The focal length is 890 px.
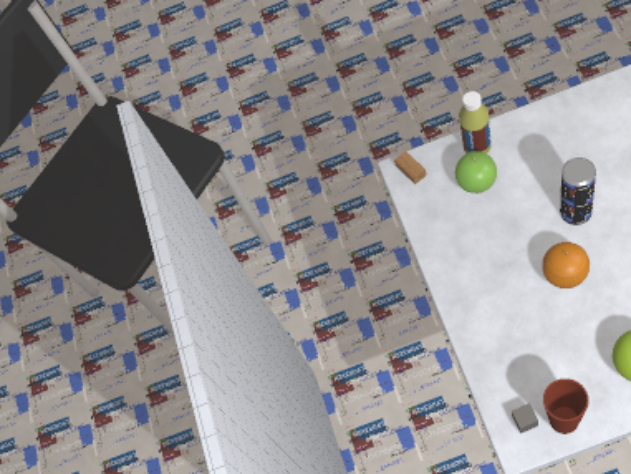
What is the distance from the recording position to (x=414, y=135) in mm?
2679

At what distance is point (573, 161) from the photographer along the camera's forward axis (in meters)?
1.405

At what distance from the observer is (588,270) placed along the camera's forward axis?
1.413m

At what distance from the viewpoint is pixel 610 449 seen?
2112 millimetres

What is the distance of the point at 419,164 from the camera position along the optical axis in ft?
5.258

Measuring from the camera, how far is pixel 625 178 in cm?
152.0

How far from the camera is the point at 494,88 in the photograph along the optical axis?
2.693m

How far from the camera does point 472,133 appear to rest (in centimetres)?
154.3

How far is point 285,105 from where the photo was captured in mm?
2843
